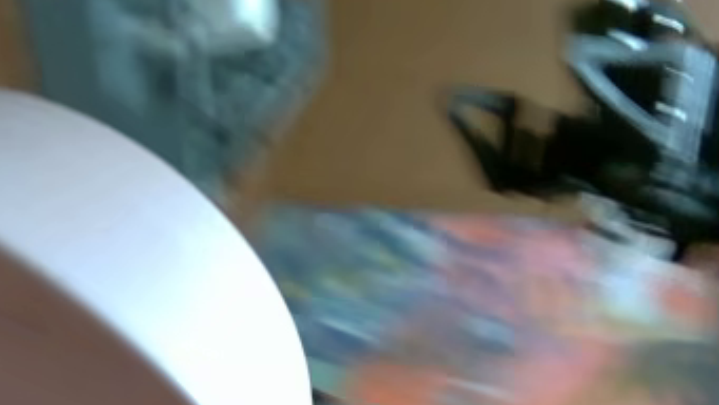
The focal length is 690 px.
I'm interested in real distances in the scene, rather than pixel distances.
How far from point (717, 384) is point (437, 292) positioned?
64.1 centimetres

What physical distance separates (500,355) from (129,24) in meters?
0.885

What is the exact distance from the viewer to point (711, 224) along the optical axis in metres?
0.457

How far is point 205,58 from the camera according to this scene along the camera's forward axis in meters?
0.438

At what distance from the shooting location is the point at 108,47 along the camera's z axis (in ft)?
1.327

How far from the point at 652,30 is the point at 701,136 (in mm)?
70

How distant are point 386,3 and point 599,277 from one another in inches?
21.32

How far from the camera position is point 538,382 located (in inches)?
44.72

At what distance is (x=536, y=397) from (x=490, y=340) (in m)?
0.133

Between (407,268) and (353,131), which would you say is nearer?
(353,131)

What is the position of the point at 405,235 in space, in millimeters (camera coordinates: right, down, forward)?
(69, 52, 1062)

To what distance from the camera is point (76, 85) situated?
414 millimetres

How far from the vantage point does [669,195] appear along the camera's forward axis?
0.439 meters

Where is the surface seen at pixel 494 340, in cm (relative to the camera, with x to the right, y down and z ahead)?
(21.8, 22.7, 111.7)

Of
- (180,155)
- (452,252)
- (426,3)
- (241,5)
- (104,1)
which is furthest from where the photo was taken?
(452,252)

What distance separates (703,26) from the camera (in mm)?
974

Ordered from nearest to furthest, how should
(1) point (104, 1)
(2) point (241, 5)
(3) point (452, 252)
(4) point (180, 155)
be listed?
(1) point (104, 1) < (4) point (180, 155) < (2) point (241, 5) < (3) point (452, 252)

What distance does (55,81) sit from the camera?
0.413 meters

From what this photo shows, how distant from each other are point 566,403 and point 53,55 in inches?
39.42

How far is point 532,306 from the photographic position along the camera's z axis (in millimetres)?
1108

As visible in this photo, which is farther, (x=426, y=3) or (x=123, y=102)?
(x=426, y=3)

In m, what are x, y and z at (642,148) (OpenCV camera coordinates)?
(0.158, -0.029, 0.401)

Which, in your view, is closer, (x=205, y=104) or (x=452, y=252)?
(x=205, y=104)
